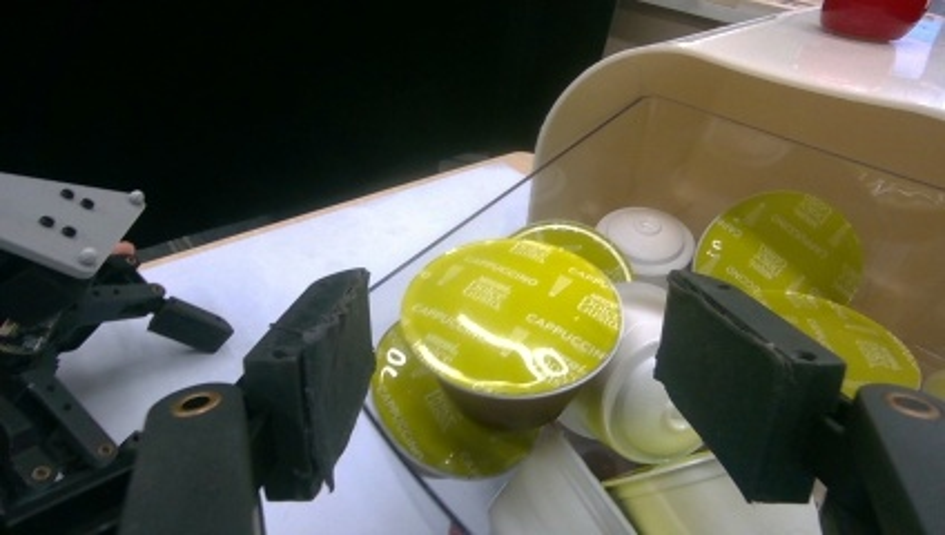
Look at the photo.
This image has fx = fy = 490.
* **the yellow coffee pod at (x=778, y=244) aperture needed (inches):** 1.3
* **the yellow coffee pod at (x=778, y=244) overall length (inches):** 2.0
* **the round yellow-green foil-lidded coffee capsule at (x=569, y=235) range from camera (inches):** 6.5
